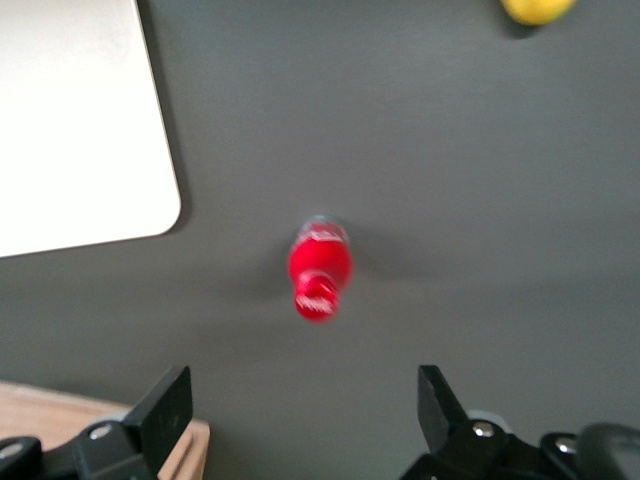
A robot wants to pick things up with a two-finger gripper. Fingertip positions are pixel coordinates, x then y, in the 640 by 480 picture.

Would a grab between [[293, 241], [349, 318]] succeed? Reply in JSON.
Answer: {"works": true}

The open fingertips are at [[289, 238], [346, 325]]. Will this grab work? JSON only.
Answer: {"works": true}

